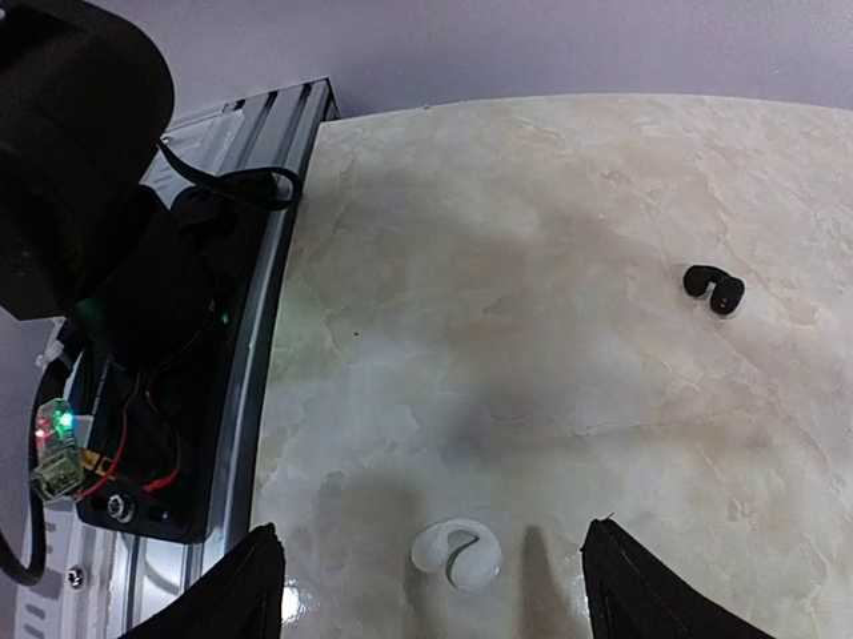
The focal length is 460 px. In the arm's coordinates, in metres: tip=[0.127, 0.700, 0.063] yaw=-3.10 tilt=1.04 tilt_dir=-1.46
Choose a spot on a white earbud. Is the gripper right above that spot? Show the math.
White earbud: at (472, 565)
Spot straight below the gripper: (453, 563)
Error right in the picture ≈ 0.006 m
Error up in the picture ≈ -0.001 m
Picture right, in the arm's axes = (cos(yaw), sin(yaw)) = (cos(-3.10), sin(-3.10)) = (-0.999, -0.042)
Picture up, in the arm's axes = (-sin(yaw), cos(yaw)) = (0.042, -0.999)
Move = error right × picture right + error up × picture up = 0.006 × (-0.999, -0.042) + (-0.001) × (0.042, -0.999) = (-0.006, 0.001) m
New position = tip + move = (0.127, 0.700) + (-0.006, 0.001) = (0.121, 0.701) m
Distance to move = √((-0.006)² + 0.001²) = 0.006 m
Lined up (within 0.02 m)? 0.006 < 0.02, so yes
